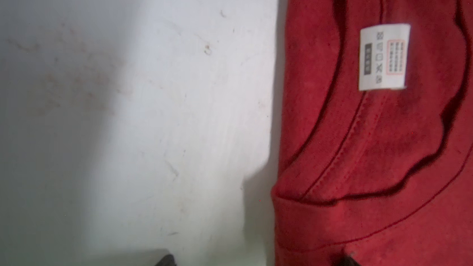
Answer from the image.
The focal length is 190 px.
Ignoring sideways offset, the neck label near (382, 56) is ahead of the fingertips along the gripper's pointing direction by 3.2 cm.
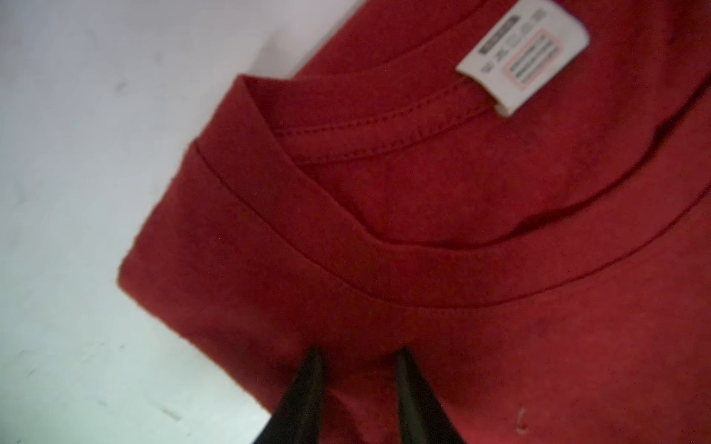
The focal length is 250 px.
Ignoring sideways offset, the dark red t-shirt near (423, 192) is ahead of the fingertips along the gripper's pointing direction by 1.3 cm.
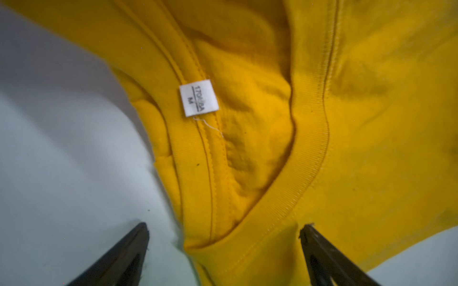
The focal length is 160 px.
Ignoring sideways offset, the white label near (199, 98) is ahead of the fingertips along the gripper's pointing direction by 2.1 cm.
